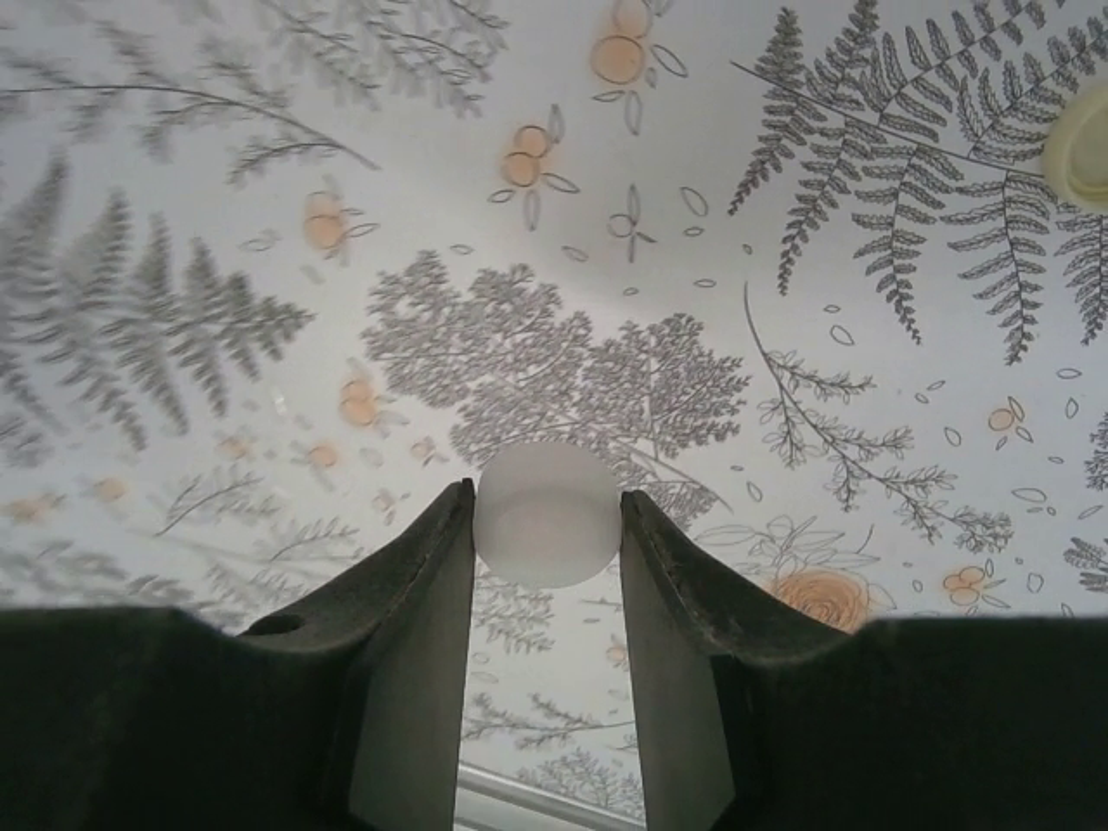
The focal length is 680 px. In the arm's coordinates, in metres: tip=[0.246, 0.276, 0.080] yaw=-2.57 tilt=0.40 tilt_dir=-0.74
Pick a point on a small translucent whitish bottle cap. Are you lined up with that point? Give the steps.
Small translucent whitish bottle cap: pixel (547, 527)
Spot straight below the gripper: (549, 500)
Error right in the picture ≈ 0.002 m
Error up in the picture ≈ 0.003 m
Picture right, in the arm's axes = (cos(yaw), sin(yaw)) = (cos(-2.57), sin(-2.57)) = (-0.841, -0.541)
Picture up, in the arm's axes = (-sin(yaw), cos(yaw)) = (0.541, -0.841)
Move = error right × picture right + error up × picture up = 0.002 × (-0.841, -0.541) + 0.003 × (0.541, -0.841) = (0.000, -0.004) m
Goal = tip + move = (0.246, 0.276) + (0.000, -0.004) = (0.246, 0.272) m
Length of the move = √(0.000² + (-0.004)²) = 0.004 m
Lined up (within 0.02 m)? 0.004 < 0.02, so yes
